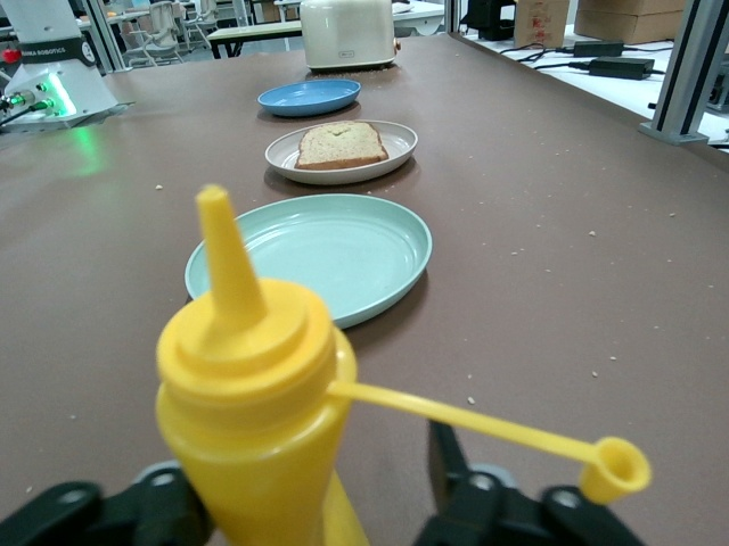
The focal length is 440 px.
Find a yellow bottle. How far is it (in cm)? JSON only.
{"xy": [252, 355], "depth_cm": 8.2}
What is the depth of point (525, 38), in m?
1.224
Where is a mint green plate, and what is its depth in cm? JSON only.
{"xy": [360, 249], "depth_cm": 38.8}
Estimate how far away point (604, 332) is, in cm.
28.8
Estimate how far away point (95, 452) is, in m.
0.245
